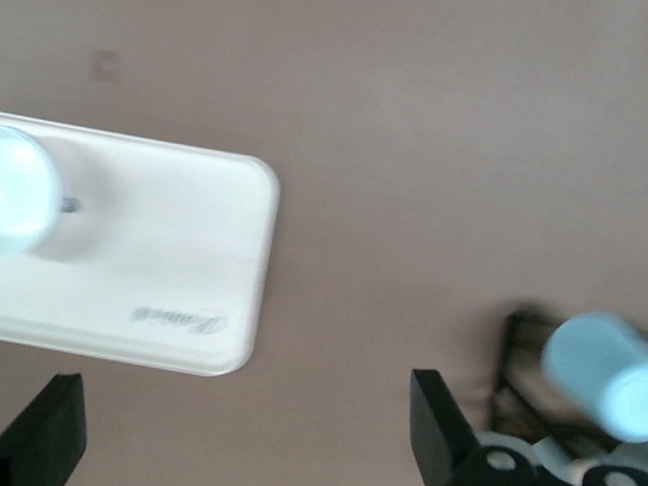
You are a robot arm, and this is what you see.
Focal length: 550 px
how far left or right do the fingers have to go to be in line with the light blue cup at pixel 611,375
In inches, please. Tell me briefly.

I'd say 10.1 in to the right.

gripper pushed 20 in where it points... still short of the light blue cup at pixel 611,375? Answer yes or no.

no

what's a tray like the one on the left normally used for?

carrying or serving things

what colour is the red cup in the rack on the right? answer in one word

blue

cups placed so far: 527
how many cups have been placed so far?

527 cups

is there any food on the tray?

no, there's no food on it.

